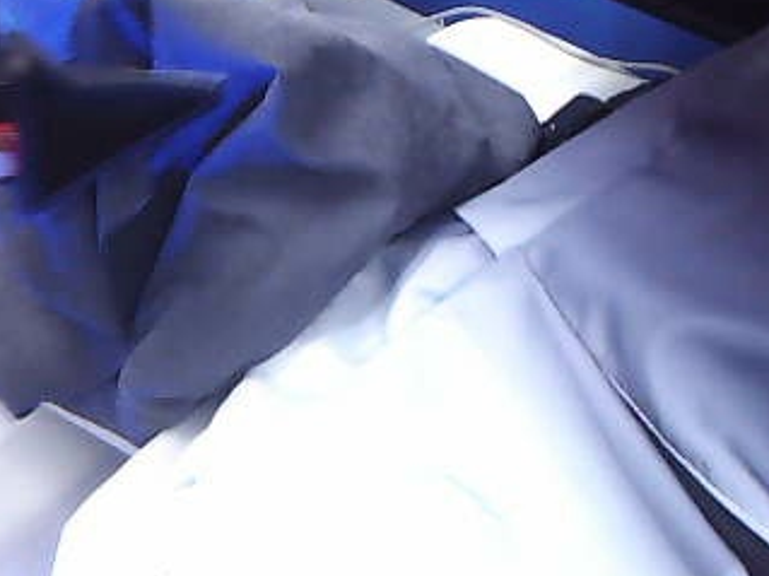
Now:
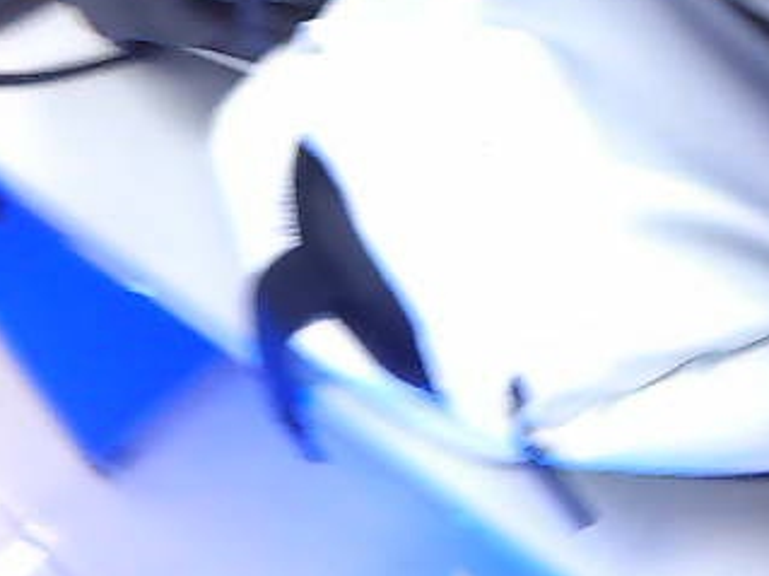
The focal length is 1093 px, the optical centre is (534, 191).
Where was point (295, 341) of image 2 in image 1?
out of view
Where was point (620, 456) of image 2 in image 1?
out of view
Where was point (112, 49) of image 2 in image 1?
out of view
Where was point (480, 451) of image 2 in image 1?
out of view
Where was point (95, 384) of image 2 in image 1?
out of view
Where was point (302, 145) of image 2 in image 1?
out of view
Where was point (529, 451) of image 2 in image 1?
out of view
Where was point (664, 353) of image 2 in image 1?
out of view
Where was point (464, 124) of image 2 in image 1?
out of view
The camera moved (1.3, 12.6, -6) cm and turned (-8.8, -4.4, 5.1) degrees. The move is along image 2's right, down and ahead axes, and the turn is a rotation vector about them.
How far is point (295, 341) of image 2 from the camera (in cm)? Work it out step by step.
Same point in image 1: out of view, so can't triangulate
Depth by eye: about 52.5 cm
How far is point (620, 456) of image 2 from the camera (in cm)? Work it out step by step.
Same point in image 1: out of view, so can't triangulate
Depth by eye: about 43.8 cm
